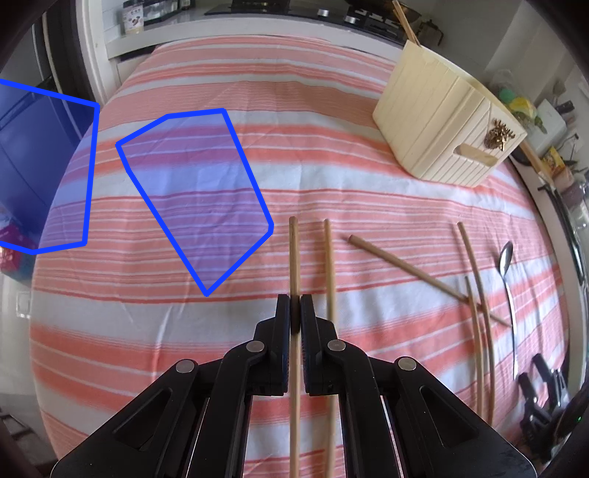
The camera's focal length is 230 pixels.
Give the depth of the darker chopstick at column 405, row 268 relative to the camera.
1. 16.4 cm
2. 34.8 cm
1. 16.4 cm
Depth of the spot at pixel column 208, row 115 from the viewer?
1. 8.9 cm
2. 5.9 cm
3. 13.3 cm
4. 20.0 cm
4. 20.0 cm
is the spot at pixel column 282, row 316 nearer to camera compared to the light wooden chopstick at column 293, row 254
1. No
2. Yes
2. Yes
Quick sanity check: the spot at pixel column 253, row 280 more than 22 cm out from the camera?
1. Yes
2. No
2. No
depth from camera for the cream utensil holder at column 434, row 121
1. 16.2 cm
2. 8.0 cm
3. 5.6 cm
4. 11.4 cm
1. 16.2 cm
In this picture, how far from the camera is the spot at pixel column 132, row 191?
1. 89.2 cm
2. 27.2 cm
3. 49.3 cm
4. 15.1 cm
4. 15.1 cm
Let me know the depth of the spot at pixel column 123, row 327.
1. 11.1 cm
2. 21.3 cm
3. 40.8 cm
1. 11.1 cm
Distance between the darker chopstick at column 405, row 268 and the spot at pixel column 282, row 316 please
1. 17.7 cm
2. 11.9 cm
2. 11.9 cm
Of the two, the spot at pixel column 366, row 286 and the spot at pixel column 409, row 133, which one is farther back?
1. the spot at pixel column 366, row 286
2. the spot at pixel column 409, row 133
2. the spot at pixel column 409, row 133
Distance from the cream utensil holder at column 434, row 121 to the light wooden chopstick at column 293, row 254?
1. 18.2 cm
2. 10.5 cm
1. 18.2 cm
